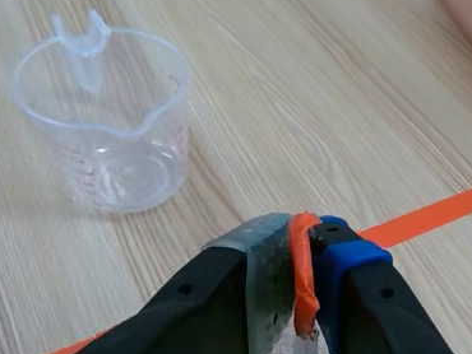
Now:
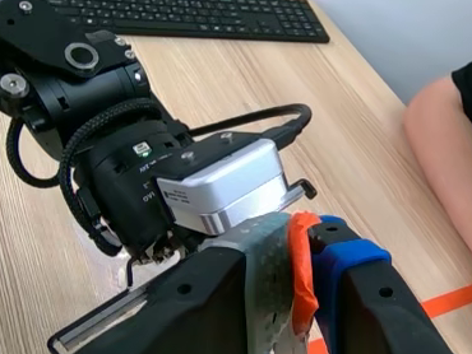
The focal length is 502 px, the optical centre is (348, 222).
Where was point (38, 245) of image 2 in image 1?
[1, 147]
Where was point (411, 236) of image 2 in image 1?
[465, 110]
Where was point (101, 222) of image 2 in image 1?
moved
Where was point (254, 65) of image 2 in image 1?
out of view
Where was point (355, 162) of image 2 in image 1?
[385, 35]
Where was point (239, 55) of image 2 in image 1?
out of view
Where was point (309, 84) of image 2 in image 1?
out of view
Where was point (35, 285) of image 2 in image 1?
out of view
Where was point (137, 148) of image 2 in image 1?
out of view
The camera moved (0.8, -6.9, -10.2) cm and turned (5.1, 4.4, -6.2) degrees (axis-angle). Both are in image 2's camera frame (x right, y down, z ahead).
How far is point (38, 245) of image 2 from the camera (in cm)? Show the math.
Match in image 1: (1, 147)
Lens distortion: too large to triangulate
Depth ≈ 42.9 cm
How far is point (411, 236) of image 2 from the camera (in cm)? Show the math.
Match in image 1: (465, 110)
Lens distortion: small
Without the rotation = (465, 110) rotated by (-5.1, -4.4, 6.2) degrees = (432, 168)
Disparity in y = 168 − 236 = -68 px
Pixels from centre = 168 − 222 = -54 px
Depth = (focal length × move down − pixels from centre × move ahead) ÷ disparity = (502 × (-6.9) − (-54) × (-10.2)) ÷ (-68) = (-3463.8 − 550.8) ÷ (-68) = -4014.6 ÷ (-68) = 59.0 cm
